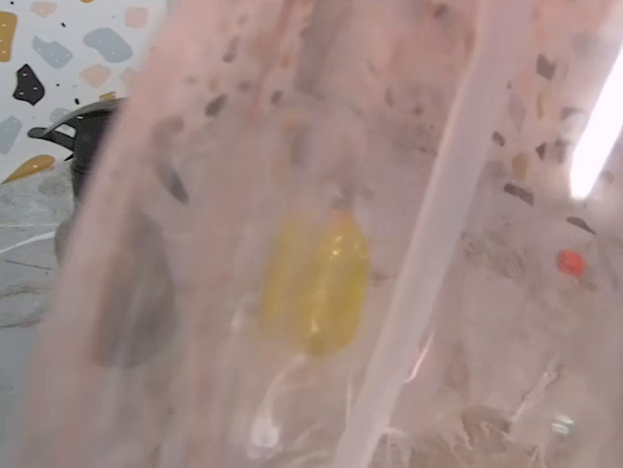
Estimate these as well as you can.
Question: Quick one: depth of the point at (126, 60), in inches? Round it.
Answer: 30 in

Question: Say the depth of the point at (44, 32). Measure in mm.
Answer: 666 mm

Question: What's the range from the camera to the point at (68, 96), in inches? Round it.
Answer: 28 in

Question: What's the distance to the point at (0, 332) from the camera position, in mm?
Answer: 536 mm

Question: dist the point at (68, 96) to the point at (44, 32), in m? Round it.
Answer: 0.08 m

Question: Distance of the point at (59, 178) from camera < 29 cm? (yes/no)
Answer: no

